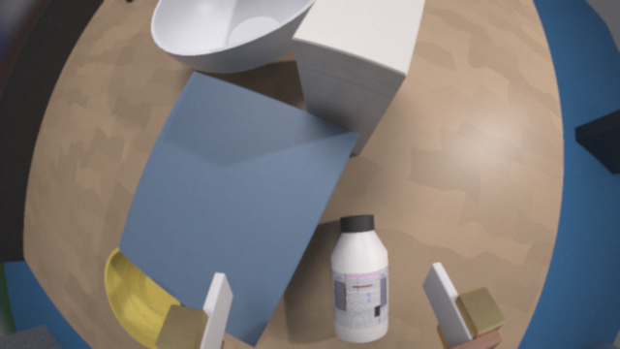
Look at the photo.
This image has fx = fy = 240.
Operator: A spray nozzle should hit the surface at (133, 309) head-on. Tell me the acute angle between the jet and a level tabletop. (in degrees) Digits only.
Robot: 37
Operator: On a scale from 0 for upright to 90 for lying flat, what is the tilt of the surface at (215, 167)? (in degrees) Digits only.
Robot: 90
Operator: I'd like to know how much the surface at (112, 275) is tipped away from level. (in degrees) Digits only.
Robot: 65
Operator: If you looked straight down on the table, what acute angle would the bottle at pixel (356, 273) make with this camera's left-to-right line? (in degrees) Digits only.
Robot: 86
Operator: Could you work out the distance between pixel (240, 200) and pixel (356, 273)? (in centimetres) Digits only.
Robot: 10.5
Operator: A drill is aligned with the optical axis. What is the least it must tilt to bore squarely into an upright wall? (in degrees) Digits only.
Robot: 81
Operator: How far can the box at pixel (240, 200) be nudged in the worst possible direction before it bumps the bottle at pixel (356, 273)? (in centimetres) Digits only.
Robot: 1.5
